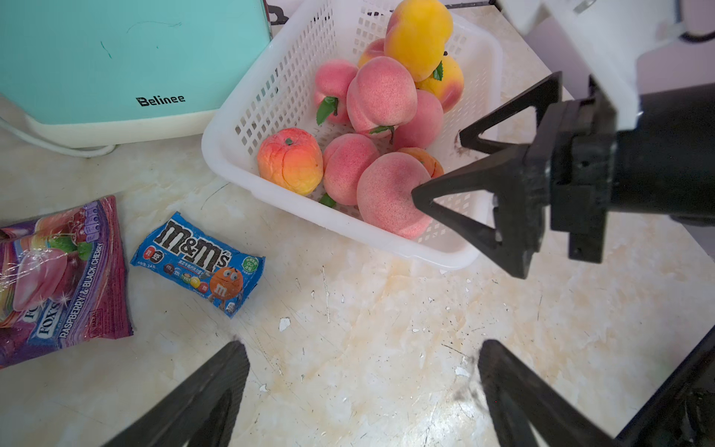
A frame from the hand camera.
Prompt: closest to fingertips? the mint-green toaster located at [116, 57] / the blue chocolate packet located at [197, 263]
Use a full sentence.
Response: The jaws are nearer to one of the mint-green toaster located at [116, 57] and the blue chocolate packet located at [197, 263], namely the blue chocolate packet.

Prompt: In a straight line, how far is the basket located at [387, 241] from the fingertips? Use a full sentence.
Response: Distance from the claw tips to the basket located at [387, 241] is estimated at 4.5 in.

Prompt: Does the purple sweet bag located at [66, 278] lie left or right of the jaws? Use a full sentence.
Response: With the gripper as reference, the purple sweet bag located at [66, 278] sits to the left.

Prompt: how far ahead along the gripper direction is the purple sweet bag located at [66, 278]
Use a full sentence.
Response: Along the gripper's pointing direction, the purple sweet bag located at [66, 278] lies ahead of the fingertips by 4.4 in.

